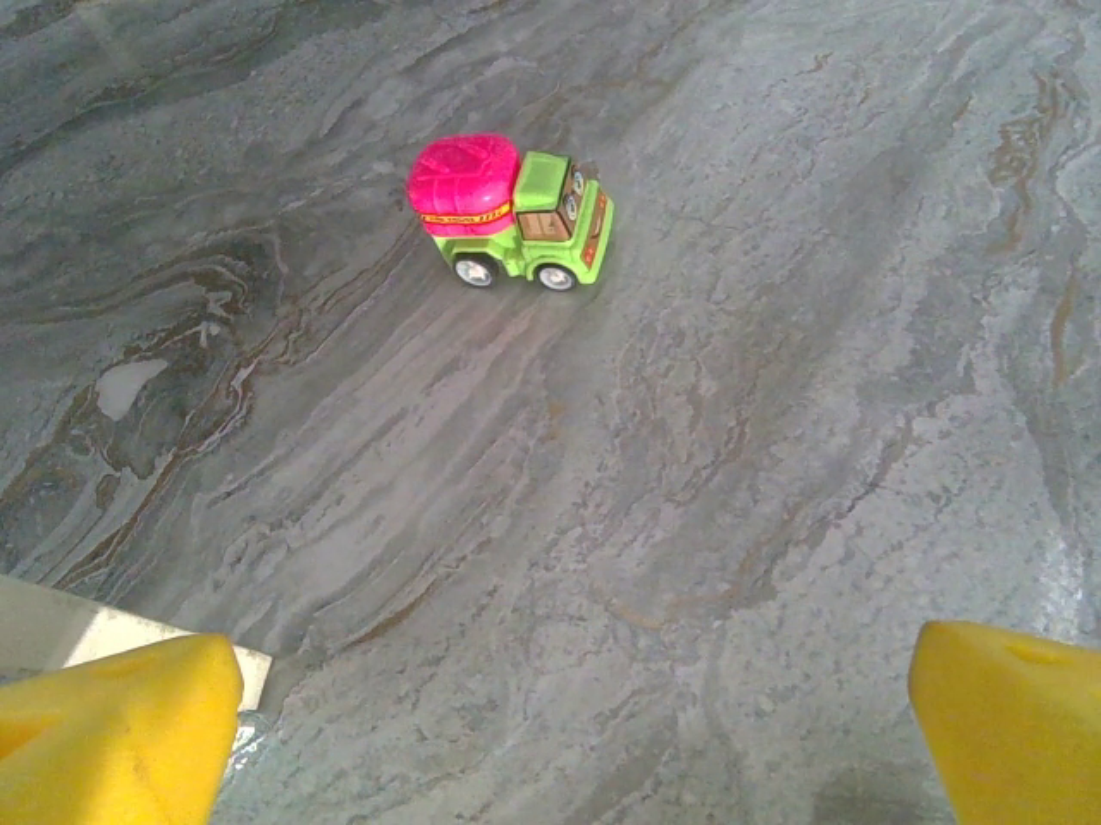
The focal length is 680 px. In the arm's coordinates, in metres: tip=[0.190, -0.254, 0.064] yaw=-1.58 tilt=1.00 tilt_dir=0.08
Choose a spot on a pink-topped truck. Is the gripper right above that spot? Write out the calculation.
Pink-topped truck: at (503, 213)
Spot straight below the gripper: (603, 716)
Gap right in the image ~ -0.019 m
Gap up in the image ~ 0.114 m
Image right, in the arm's axes = (cos(yaw), sin(yaw)) = (cos(-1.58), sin(-1.58)) = (-0.009, -1.000)
Image up, in the arm's axes = (-sin(yaw), cos(yaw)) = (1.000, -0.009)
Move = gap right * image right + gap up * image up = -0.019 * (-0.009, -1.000) + 0.114 * (1.000, -0.009) = (0.114, 0.018) m
New position = tip + move = (0.190, -0.254) + (0.114, 0.018) = (0.304, -0.236) m
Distance to move = sqrt(0.114**2 + 0.018**2) = 0.115 m
Lined up (within 0.02 m)? 0.115 >= 0.02, so no
